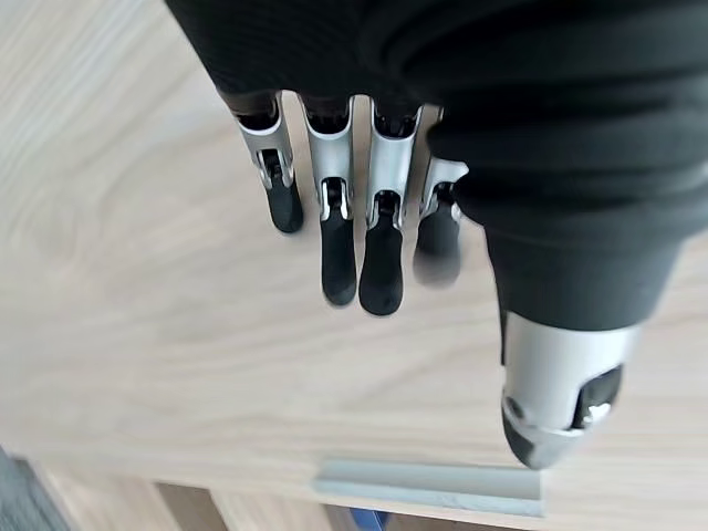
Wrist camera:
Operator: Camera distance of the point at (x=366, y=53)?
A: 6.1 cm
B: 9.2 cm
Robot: A: 6.1 cm
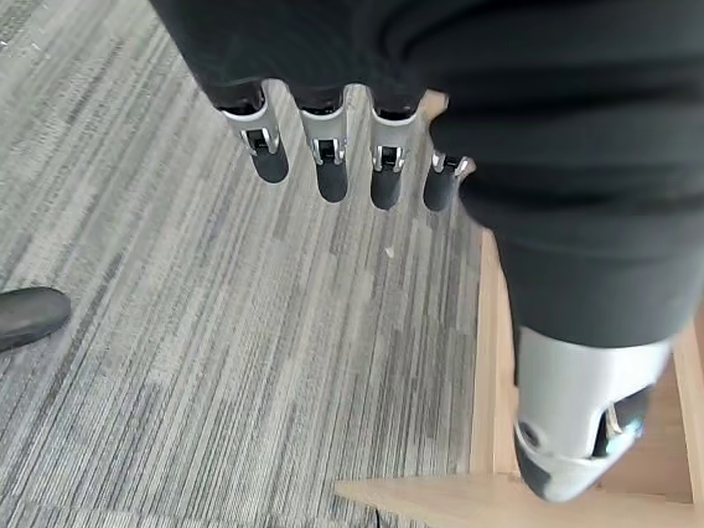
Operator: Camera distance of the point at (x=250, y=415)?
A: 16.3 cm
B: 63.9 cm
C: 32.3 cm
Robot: B: 63.9 cm
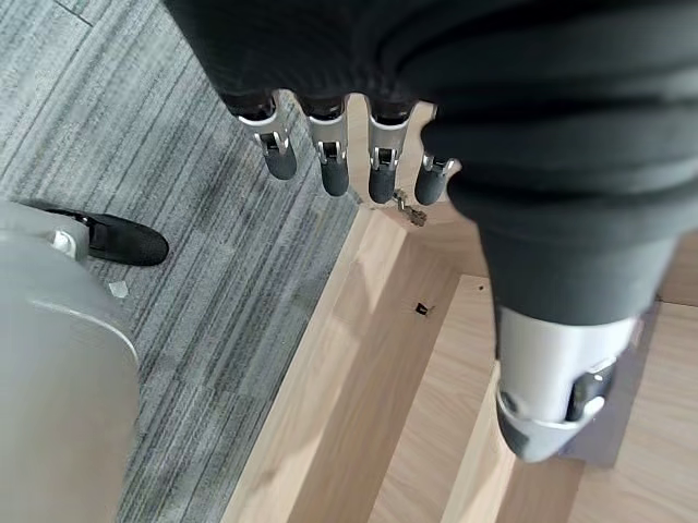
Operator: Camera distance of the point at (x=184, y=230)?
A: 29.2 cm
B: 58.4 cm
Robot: B: 58.4 cm
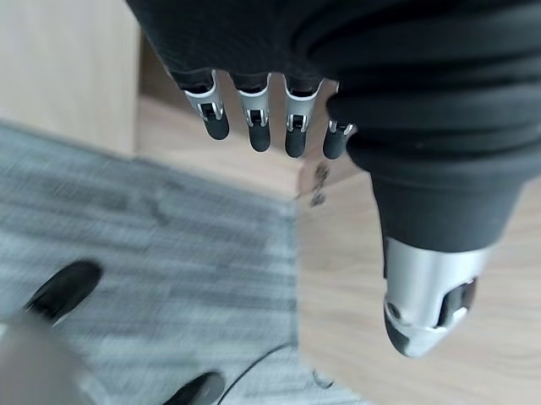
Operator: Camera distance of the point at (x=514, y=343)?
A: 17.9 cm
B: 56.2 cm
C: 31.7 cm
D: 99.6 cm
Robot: C: 31.7 cm
